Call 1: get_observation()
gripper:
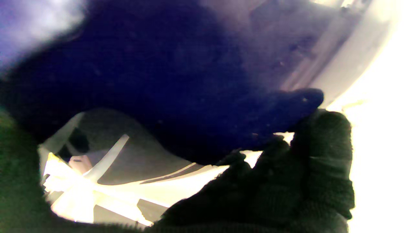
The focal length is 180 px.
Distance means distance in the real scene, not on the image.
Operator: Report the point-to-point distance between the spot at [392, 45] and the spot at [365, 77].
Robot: about 1.8 centimetres
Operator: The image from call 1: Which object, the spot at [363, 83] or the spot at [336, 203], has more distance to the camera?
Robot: the spot at [363, 83]
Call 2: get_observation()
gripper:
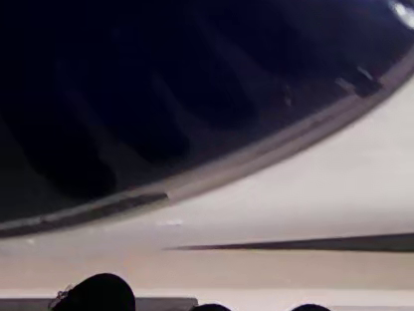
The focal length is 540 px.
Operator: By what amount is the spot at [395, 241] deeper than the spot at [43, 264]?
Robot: about 9.9 centimetres
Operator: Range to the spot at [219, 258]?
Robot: about 50.0 centimetres
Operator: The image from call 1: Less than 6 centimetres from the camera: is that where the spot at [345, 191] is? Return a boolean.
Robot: false
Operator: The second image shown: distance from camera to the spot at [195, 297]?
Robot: about 47.7 centimetres
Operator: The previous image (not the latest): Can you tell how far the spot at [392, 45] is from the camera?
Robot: about 8.7 centimetres
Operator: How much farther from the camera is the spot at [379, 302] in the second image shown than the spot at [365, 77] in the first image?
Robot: 42.4 centimetres
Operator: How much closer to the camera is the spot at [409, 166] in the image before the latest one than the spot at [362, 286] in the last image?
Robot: 38.9 centimetres
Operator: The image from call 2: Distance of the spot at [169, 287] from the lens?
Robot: about 48.0 centimetres
